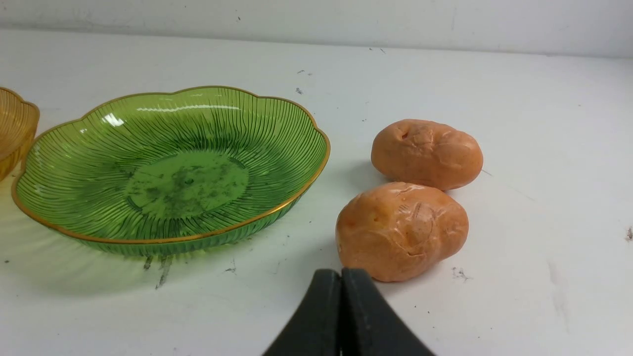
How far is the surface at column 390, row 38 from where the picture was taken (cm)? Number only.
73.1

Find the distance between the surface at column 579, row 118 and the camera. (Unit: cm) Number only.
53.5

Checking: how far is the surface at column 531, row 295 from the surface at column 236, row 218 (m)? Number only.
0.225

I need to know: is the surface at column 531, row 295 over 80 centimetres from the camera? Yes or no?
no

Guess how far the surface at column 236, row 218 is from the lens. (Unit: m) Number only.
0.361

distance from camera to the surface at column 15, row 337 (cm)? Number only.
27.0

